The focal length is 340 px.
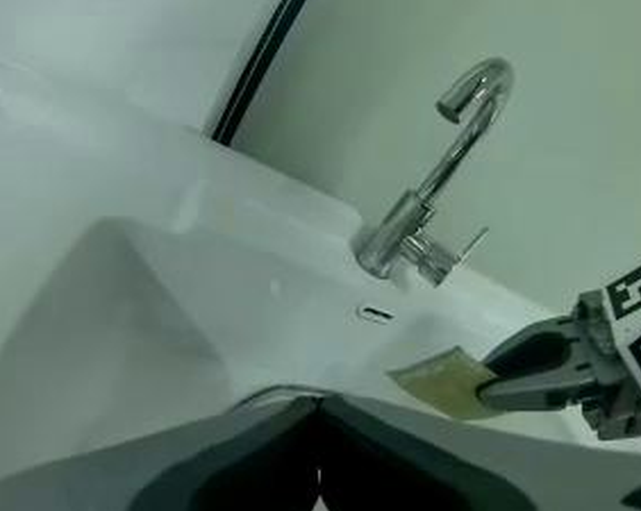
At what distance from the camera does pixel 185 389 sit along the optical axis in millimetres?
309

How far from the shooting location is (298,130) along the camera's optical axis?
0.521 meters

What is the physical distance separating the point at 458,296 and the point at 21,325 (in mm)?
531

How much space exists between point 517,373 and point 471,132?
24.7 centimetres

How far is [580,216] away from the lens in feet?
2.380

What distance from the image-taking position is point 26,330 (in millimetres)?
154

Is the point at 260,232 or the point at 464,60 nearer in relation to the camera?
the point at 260,232

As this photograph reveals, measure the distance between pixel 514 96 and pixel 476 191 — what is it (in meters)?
0.197

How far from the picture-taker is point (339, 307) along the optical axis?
0.379 metres

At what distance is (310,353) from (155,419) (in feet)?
0.588

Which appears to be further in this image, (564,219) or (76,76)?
(564,219)

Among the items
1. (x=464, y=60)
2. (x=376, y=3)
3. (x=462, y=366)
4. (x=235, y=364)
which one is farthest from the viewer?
(x=464, y=60)

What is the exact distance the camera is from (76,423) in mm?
197

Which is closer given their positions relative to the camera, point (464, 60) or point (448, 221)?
point (464, 60)

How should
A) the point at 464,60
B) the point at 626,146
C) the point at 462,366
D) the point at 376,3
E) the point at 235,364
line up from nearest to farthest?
the point at 462,366
the point at 235,364
the point at 376,3
the point at 464,60
the point at 626,146

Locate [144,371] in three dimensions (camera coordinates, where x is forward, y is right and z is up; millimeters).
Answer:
(295, -164, -111)

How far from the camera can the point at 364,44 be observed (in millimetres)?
467

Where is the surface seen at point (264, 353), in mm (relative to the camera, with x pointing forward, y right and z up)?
(369, -61, -108)

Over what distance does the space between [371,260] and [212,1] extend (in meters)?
0.344

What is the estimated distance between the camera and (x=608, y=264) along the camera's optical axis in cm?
82.5

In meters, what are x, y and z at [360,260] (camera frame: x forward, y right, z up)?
(0.425, 0.050, -0.006)

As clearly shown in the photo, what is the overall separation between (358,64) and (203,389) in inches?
19.29

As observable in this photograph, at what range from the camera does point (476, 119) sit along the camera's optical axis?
332 millimetres
